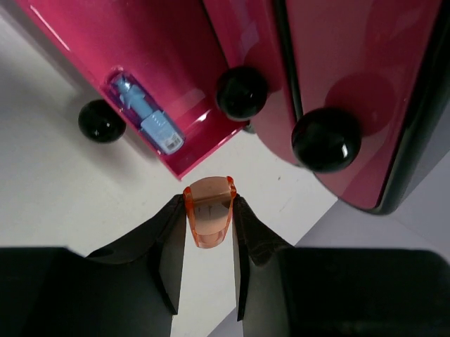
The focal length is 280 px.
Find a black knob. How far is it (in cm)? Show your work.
Position in the image: (325, 135)
Opposite edges: (292, 140), (360, 140)
Size in the image = 360 - 292 = 68 px
Actual size ≈ 2.9 cm
Depth = focal length · actual size / size in the image = 280 · 2.9 / 68 = 11.9 cm
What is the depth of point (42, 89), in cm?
17.9
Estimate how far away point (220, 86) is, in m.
0.16
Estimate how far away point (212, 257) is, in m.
0.48
